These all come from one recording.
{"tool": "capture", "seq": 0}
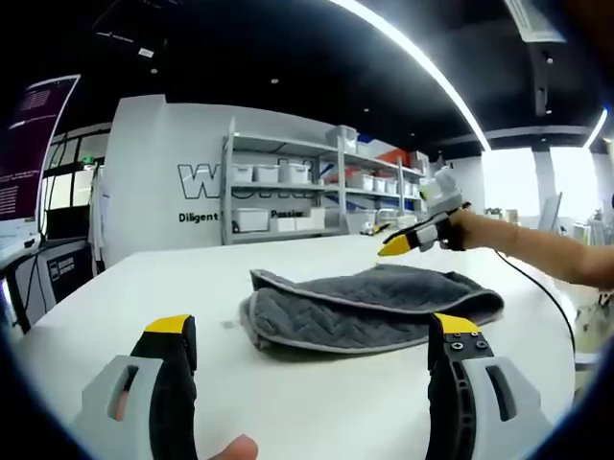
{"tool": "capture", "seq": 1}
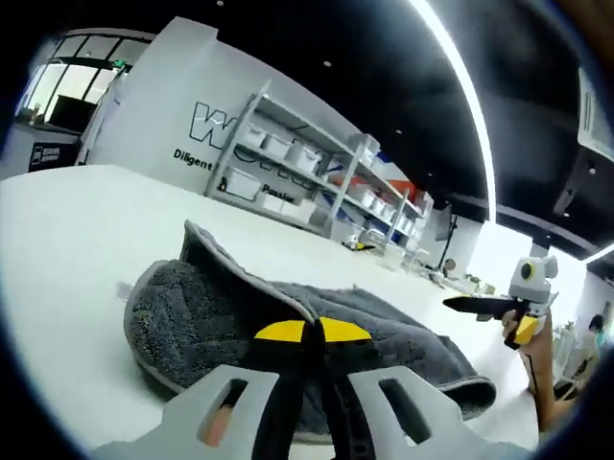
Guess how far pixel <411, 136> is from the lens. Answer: Roughly 279 centimetres.
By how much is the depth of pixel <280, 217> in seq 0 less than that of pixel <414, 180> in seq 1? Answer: 146 centimetres.
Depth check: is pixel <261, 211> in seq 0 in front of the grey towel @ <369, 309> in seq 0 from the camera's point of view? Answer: No.
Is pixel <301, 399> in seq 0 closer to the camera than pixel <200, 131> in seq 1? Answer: Yes.
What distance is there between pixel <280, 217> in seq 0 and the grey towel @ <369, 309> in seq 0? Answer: Roughly 281 centimetres.
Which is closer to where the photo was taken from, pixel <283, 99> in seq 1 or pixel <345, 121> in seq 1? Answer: Pixel <283, 99> in seq 1.
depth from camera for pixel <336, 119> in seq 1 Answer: Roughly 301 centimetres.
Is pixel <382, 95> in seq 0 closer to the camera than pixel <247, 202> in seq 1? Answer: No.
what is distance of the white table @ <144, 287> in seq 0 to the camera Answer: Roughly 31 centimetres.
